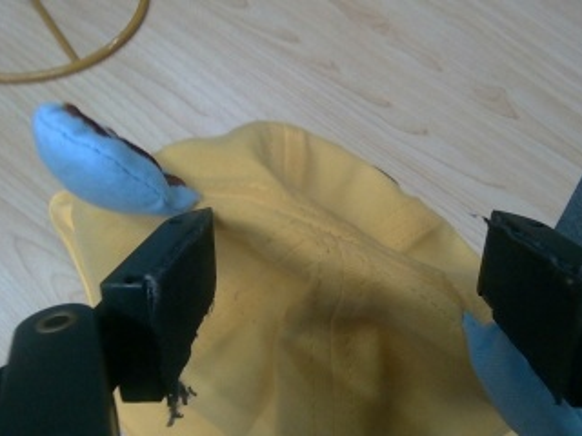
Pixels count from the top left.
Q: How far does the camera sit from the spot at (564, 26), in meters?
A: 0.337
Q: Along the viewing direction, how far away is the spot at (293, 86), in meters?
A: 0.281
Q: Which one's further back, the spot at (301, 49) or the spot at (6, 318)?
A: spot at (301, 49)
